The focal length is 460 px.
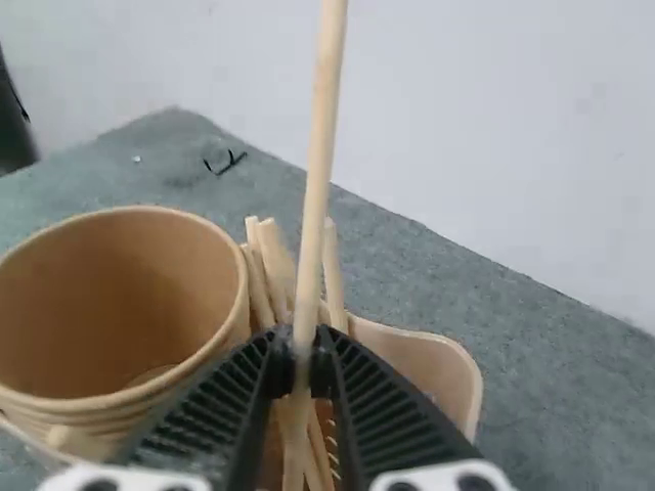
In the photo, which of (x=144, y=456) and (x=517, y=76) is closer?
(x=144, y=456)

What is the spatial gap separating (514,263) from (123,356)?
0.31m

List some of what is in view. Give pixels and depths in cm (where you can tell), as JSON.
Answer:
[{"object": "chopstick", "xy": [322, 153]}, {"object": "basket", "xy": [450, 380]}, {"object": "cups", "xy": [114, 297], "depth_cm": 18.4}]

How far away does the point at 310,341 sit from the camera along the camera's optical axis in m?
0.13

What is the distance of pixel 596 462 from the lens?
0.27 m

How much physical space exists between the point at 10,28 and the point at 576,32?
998 mm

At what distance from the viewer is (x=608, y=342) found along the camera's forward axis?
326mm

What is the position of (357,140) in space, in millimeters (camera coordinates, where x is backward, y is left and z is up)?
(-441, -20, 101)

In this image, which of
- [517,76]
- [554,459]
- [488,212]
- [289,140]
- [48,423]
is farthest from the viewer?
[289,140]

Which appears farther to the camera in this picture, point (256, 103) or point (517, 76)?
point (256, 103)

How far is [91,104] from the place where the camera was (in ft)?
2.62

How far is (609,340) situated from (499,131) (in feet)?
0.55

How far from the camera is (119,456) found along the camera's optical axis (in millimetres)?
78

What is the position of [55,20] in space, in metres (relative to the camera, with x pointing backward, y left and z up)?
(-0.727, 0.444, 0.357)

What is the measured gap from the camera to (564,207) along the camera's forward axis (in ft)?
1.12

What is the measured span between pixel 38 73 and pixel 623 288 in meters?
1.02

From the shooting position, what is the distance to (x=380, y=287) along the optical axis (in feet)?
1.19

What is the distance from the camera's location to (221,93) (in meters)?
0.54
